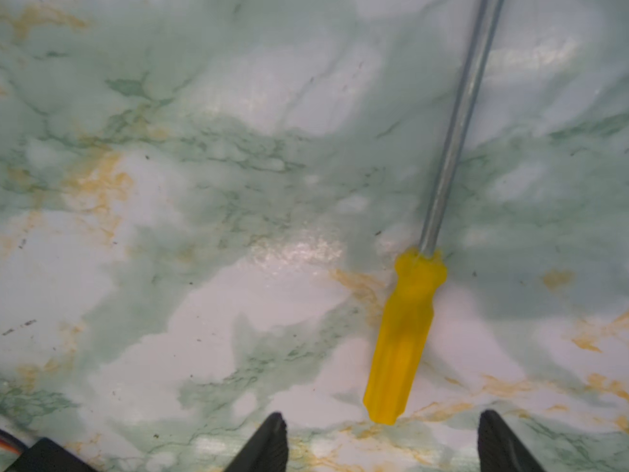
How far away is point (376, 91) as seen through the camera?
0.312 ft

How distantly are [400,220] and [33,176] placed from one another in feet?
0.455

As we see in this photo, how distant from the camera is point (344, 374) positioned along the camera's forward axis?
0.464 feet

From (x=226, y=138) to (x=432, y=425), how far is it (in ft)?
0.468

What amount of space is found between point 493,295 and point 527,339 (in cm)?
2.4

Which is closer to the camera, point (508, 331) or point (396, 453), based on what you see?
point (508, 331)

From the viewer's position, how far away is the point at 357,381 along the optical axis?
0.141 meters

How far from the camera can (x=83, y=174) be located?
0.440ft

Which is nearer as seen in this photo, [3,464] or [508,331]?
[508,331]

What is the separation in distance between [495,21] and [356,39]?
3.7cm

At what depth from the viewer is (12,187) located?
14.5cm

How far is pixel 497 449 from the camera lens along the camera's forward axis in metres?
0.069

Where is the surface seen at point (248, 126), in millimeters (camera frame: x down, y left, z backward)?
(-33, 20, -110)

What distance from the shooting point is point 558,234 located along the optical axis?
96 millimetres

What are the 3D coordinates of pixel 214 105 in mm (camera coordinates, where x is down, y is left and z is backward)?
(-39, 30, -111)

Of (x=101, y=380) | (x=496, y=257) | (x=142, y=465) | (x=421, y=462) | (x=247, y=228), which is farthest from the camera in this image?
(x=142, y=465)

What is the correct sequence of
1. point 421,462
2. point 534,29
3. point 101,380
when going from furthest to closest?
point 101,380 → point 421,462 → point 534,29

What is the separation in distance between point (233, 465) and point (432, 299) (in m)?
0.080

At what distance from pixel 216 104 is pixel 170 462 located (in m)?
0.199

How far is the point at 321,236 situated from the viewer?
118 mm

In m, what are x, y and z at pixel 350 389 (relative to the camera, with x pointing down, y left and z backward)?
(0.066, -0.017, -0.145)

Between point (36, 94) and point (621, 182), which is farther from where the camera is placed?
point (36, 94)

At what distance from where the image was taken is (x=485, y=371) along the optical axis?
0.122 m
